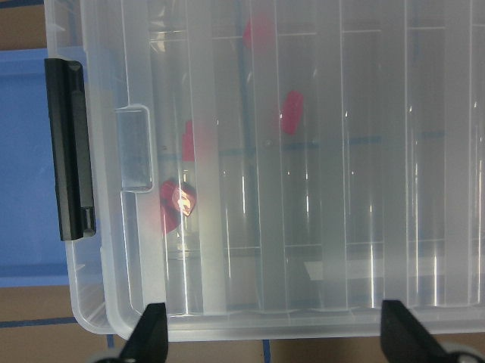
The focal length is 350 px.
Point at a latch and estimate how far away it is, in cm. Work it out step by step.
Pixel: (70, 151)
Edge pixels: (62, 59), (78, 239)
Apparent span = sqrt((78 - 62)**2 + (239 - 59)**2) = 181 px
True span ~ 17.0 cm
Depth = focal length * true span / apparent span = 350 * 17.0 / 181 = 32.9 cm
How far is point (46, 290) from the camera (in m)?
0.513
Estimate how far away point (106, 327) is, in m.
0.342
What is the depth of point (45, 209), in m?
0.512
